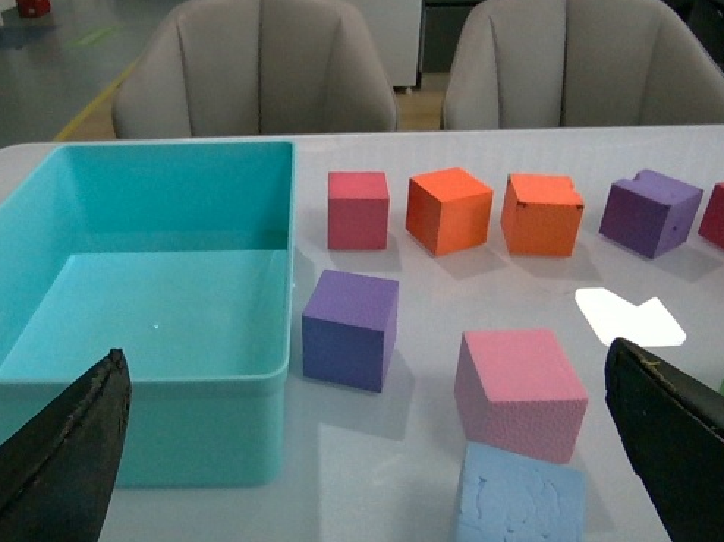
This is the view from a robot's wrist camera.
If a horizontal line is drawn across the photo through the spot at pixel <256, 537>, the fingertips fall above it.
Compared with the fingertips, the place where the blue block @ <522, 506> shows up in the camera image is lower.
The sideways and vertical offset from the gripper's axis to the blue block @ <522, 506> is 9.8cm to the right and 18.5cm down.
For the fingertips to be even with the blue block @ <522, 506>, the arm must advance 9.4cm.
